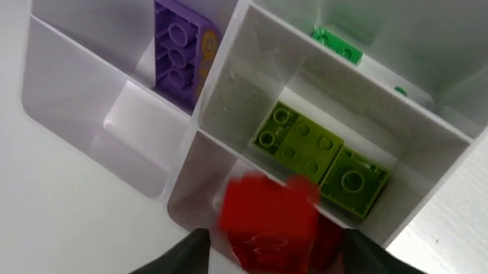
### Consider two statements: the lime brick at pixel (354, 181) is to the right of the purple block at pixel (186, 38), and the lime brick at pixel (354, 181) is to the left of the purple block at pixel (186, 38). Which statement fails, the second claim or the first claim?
the second claim

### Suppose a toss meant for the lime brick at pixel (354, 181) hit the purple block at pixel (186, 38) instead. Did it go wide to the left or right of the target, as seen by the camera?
left

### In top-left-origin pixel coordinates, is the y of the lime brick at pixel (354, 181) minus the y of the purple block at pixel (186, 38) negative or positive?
positive

